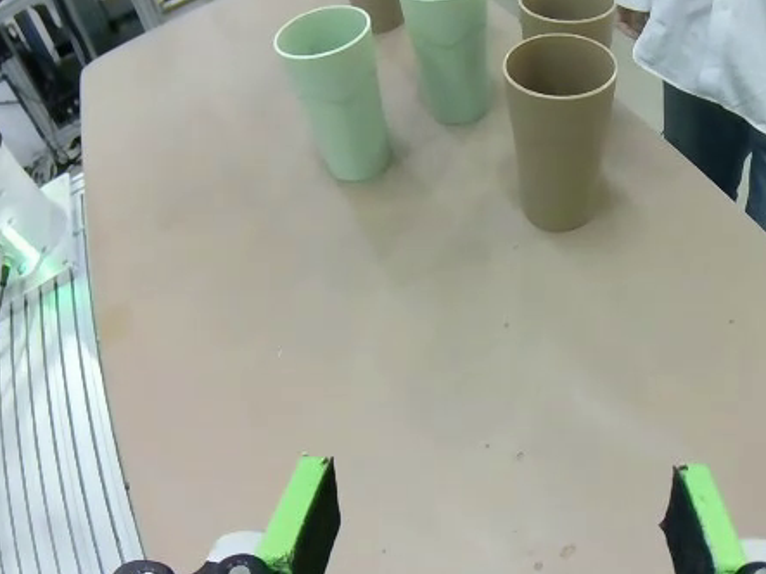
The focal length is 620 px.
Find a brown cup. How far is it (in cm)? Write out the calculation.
Position in the image: (561, 130)
Endpoints: (512, 132), (606, 132)
Size in pixels = 606 - 512 = 94 px
Actual size ~ 7.3 cm
Distance from the camera = focal length * actual size / size in pixels = 620 * 7.3 / 94 = 48.1 cm
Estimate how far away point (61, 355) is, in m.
0.707
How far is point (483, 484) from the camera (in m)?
0.431
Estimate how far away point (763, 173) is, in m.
0.785
